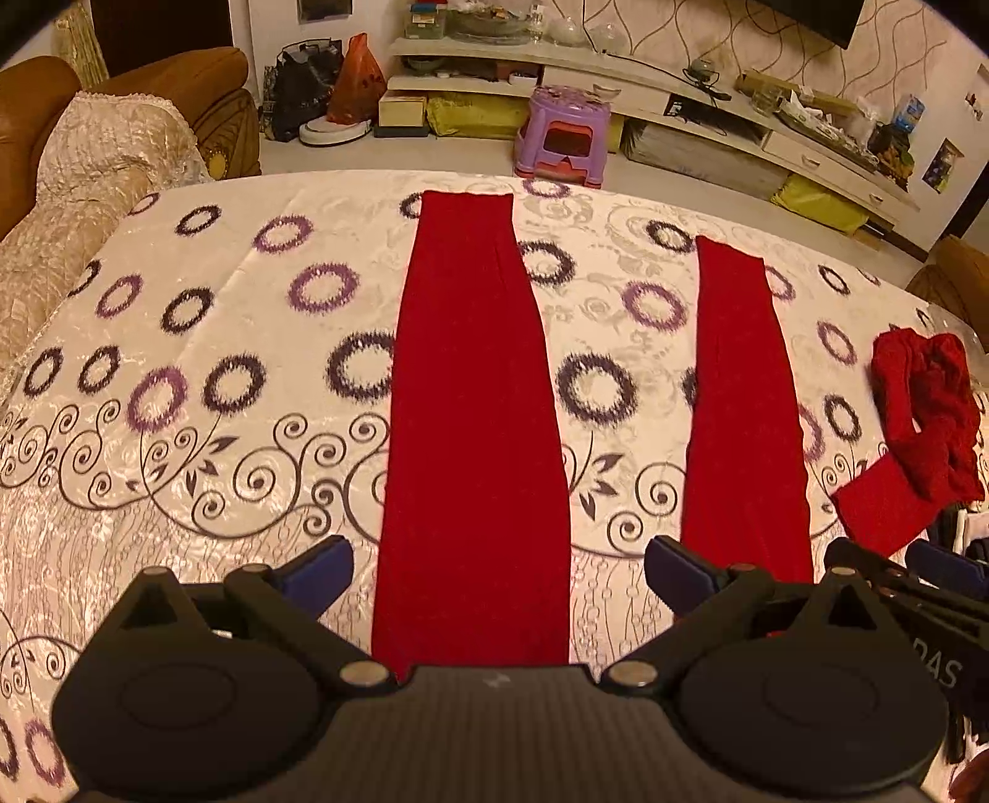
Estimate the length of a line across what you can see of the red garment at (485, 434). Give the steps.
True size ~ 12.0 cm
Opposite edges: (390, 433), (558, 436)
Size in the image = sqrt((558 - 390)**2 + (436 - 433)**2) = 168 px
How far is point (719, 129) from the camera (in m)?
1.38
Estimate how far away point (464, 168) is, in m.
1.37
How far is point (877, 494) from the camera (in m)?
0.34
